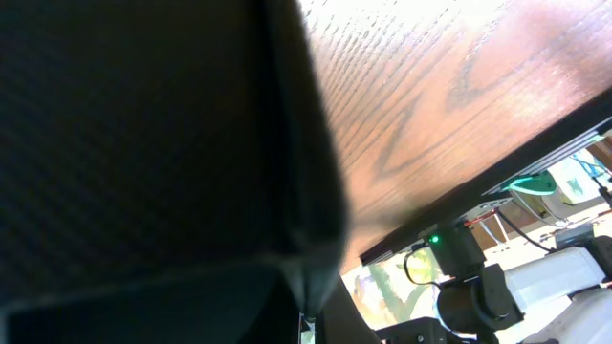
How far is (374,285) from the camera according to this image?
1.365 metres

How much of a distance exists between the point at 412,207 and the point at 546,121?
0.575 ft

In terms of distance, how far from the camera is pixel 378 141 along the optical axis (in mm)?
220

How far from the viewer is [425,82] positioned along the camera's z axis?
0.175m

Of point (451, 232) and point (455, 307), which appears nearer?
point (455, 307)

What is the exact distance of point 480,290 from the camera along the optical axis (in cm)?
38.6

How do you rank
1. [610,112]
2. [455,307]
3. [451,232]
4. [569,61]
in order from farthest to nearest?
1. [451,232]
2. [455,307]
3. [610,112]
4. [569,61]

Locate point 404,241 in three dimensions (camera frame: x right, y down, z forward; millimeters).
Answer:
(162, 114, 499)

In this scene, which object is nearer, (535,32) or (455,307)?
(535,32)

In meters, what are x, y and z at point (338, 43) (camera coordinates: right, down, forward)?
(0.015, -0.054, 0.132)

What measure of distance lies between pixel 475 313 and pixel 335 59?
15.21 inches

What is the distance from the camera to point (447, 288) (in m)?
0.440

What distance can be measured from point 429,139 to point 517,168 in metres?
0.161

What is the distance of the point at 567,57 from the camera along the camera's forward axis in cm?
19.6

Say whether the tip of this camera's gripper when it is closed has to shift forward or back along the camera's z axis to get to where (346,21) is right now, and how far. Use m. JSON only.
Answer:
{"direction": "forward", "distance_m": 0.029}

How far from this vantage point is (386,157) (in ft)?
0.811

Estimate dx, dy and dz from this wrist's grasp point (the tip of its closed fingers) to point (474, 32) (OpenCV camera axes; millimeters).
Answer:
(84, -102, 56)

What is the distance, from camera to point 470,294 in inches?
15.25

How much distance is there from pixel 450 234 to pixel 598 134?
8.17 inches

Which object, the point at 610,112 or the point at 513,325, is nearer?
the point at 610,112

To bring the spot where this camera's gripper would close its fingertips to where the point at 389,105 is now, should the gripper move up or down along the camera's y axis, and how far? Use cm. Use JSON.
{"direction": "up", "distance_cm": 7.3}

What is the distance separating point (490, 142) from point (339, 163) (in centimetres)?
15.5

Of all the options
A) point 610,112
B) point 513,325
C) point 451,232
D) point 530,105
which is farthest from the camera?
point 451,232

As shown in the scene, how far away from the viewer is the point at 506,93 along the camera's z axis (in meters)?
0.212

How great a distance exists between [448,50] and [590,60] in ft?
0.432

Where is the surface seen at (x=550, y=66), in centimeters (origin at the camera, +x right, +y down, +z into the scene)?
(16.0, -6.7, 19.9)

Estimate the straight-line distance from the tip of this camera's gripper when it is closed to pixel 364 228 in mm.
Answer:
349
